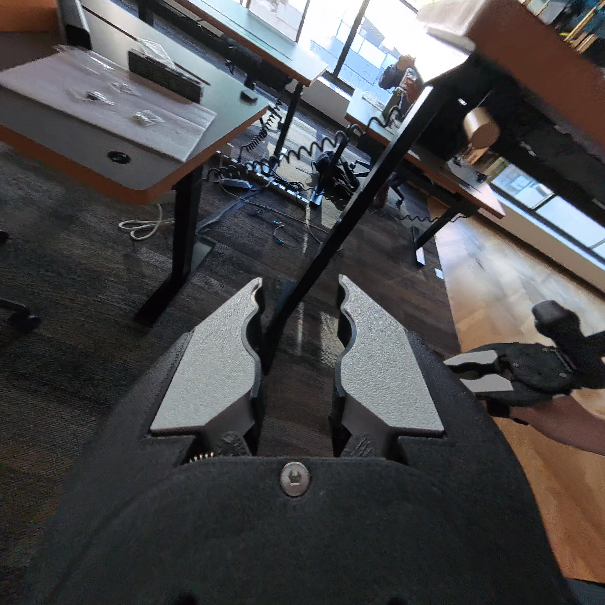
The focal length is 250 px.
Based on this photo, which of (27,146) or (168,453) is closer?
(168,453)

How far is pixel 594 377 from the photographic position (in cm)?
28.0

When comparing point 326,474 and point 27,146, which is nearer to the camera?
point 326,474

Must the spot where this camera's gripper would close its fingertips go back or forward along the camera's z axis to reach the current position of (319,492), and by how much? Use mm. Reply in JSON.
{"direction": "back", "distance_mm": 105}

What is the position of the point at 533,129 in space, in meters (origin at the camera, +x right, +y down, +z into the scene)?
(0.301, -0.226, 0.331)

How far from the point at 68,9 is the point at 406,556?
3.472ft

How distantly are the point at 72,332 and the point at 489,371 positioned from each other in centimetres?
118.2

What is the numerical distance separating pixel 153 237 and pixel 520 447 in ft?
7.594

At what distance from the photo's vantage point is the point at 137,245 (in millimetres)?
1167

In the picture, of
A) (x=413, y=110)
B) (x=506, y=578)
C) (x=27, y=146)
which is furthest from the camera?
(x=413, y=110)

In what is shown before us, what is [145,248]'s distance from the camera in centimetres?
117.7

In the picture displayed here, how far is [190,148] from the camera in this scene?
551 millimetres

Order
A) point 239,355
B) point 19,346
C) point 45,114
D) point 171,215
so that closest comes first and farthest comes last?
1. point 239,355
2. point 45,114
3. point 19,346
4. point 171,215

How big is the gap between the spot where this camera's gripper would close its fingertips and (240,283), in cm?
118.6

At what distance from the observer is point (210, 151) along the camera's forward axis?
24.27 inches

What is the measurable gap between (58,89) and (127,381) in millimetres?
790

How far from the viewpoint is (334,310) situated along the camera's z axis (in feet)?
4.820

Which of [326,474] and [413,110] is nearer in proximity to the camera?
[326,474]

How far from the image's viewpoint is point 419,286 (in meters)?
2.007

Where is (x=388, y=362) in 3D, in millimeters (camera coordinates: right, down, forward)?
(27, 19, 81)

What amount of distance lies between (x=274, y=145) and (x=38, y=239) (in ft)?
6.243

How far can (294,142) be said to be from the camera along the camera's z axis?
2498 mm

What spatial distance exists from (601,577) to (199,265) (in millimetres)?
2452

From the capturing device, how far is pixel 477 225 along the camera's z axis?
350.5 centimetres

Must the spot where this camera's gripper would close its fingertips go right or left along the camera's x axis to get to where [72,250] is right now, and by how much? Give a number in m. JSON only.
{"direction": "left", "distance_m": 0.935}

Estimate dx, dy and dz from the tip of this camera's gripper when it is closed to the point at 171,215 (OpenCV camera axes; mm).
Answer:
(-695, -450, 1195)

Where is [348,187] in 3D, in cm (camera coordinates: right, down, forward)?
(39.1, -99.0, 218.2)
